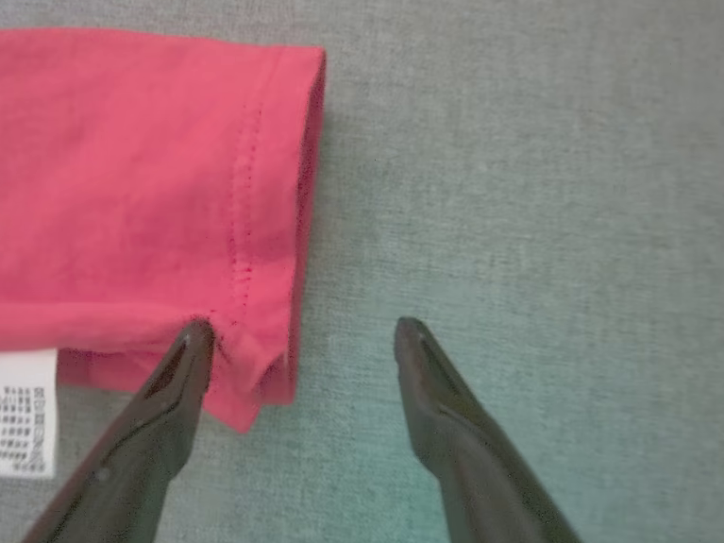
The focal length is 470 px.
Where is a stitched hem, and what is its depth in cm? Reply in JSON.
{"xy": [258, 202], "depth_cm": 11.9}
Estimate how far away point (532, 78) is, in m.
0.150
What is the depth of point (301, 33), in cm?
15.5
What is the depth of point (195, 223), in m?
0.123
